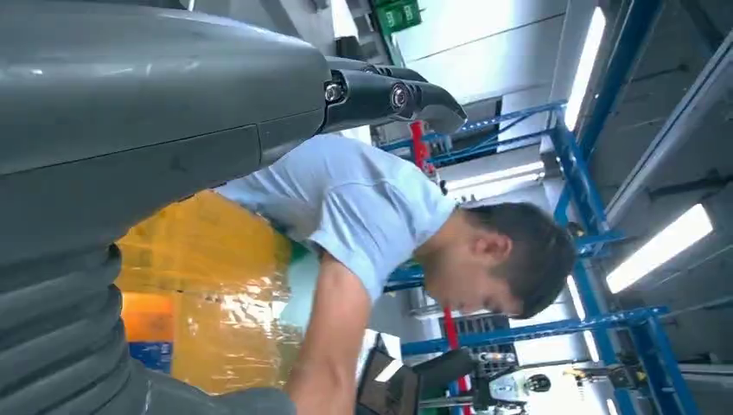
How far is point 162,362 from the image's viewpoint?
34.9 cm

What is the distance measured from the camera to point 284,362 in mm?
575

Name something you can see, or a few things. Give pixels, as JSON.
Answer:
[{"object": "person", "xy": [363, 199]}]

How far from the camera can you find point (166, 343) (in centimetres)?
35.8

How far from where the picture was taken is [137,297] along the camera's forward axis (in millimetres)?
334
